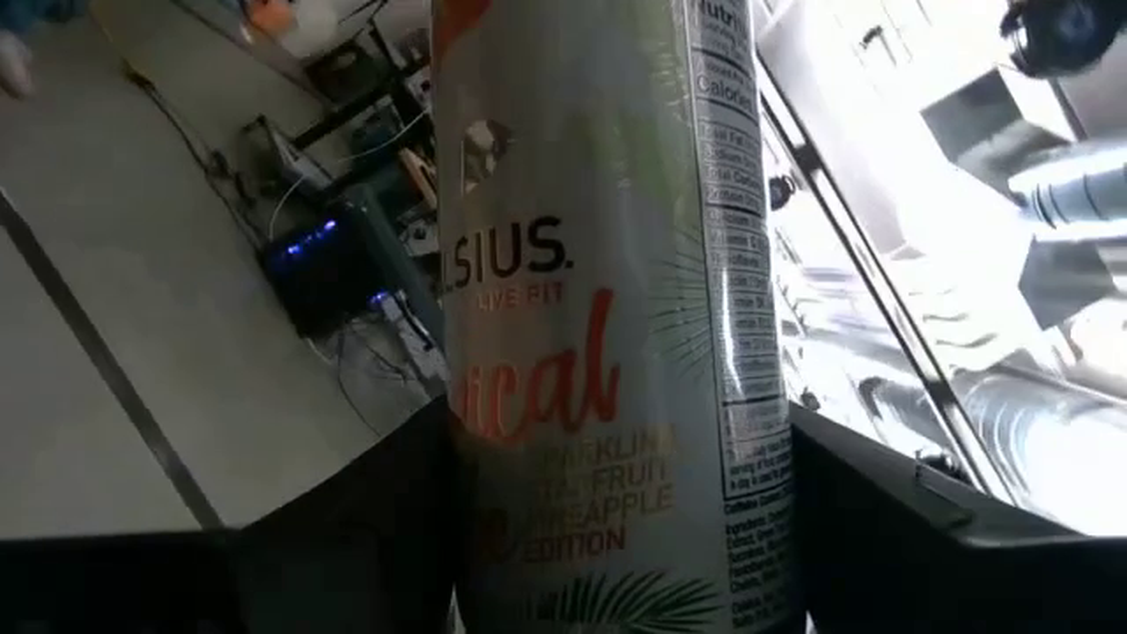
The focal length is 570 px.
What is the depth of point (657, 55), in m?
0.080
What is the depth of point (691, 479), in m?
0.072
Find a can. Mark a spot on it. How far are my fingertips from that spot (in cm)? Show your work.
Where the fingertips would meet: at (629, 413), depth ~ 10.9 cm
Can: at (620, 404), depth ~ 7.3 cm
Ahead = object depth - fingertip depth = 7.3 - 10.9 = -3.6 cm
Right of the fingertips ~ -0.5 cm
Down from the fingertips ~ -0.7 cm
Total distance = sqrt(ahead**2 + right**2 + down**2) = sqrt((-3.6)**2 + (-0.5)**2 + (-0.7)**2) = 3.7 cm
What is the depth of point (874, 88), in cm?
277.0
